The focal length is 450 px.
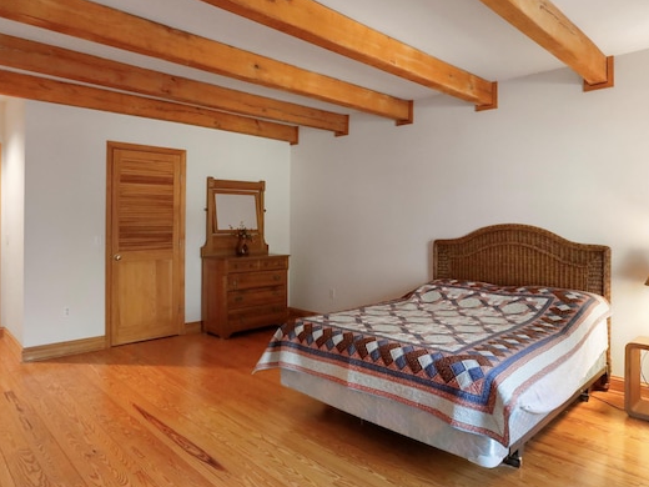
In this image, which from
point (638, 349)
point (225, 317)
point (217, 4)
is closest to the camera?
point (217, 4)

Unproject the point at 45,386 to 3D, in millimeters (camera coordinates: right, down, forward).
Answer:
(-2113, 1080, 3385)

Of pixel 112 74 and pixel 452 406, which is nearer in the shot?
pixel 452 406

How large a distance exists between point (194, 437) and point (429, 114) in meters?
3.53

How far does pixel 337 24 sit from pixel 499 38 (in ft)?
3.82

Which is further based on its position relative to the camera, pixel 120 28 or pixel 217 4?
pixel 120 28

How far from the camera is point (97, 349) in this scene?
4369mm

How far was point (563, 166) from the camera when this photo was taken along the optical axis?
12.0 ft

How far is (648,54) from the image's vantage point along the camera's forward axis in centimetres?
327

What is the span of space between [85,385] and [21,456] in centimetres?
109

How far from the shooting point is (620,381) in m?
3.48

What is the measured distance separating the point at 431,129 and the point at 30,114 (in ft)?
12.1

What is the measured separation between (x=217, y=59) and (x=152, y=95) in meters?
0.99

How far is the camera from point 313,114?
490 cm

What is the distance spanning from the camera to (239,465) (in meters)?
2.37

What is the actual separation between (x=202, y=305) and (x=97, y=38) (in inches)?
129

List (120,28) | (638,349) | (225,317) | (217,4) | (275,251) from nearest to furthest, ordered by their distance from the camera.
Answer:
(217,4) → (120,28) → (638,349) → (225,317) → (275,251)

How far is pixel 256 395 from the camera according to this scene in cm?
334

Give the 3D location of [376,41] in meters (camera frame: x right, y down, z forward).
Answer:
(0.32, -1.27, 2.84)

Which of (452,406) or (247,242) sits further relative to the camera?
(247,242)

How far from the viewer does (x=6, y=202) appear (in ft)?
14.9

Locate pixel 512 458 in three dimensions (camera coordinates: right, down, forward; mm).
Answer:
(981, 1126, 2439)

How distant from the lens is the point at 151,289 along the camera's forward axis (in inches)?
187
